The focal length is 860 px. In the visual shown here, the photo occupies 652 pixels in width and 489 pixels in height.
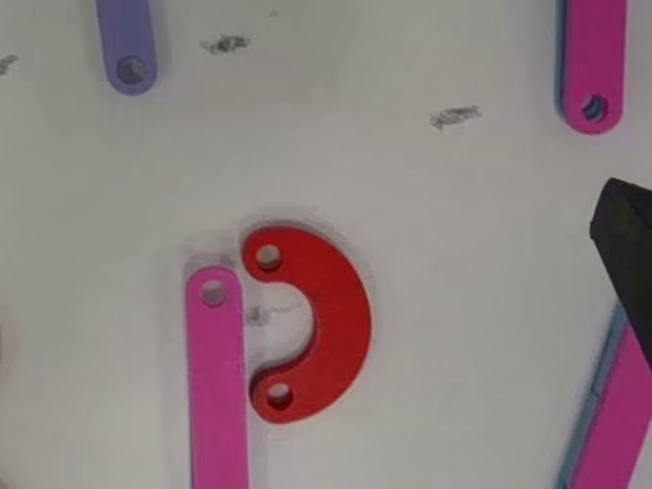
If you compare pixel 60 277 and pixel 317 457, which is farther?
pixel 317 457

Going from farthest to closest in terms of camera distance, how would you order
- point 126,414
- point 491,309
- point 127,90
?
1. point 491,309
2. point 126,414
3. point 127,90

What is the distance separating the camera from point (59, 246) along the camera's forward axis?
0.980ft

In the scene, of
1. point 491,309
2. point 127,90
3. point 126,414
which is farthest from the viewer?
point 491,309

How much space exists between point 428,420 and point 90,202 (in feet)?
0.489

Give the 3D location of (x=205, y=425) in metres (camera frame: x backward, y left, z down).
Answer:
(-0.305, 0.044, 0.064)

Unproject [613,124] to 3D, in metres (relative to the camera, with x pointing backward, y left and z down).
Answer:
(-0.319, -0.099, -0.042)

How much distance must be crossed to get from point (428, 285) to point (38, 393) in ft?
0.486

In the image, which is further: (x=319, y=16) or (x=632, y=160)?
(x=632, y=160)

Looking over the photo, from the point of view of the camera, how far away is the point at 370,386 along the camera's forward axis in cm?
32.6

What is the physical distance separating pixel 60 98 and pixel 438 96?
0.442 ft

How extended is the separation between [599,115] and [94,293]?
19.1cm

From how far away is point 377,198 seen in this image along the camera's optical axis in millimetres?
318

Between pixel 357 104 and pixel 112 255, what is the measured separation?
0.103 m

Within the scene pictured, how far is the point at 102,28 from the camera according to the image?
28.6 cm

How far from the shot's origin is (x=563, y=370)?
339 millimetres

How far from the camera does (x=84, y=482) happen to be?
12.25 inches

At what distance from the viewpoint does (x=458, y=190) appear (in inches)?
12.73

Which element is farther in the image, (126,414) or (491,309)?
(491,309)

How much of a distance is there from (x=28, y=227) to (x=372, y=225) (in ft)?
0.406

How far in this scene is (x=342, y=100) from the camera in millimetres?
312

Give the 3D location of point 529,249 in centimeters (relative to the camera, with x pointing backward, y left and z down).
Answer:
(-33.1, -7.3, 0.2)

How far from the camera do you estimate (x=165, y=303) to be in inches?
12.14
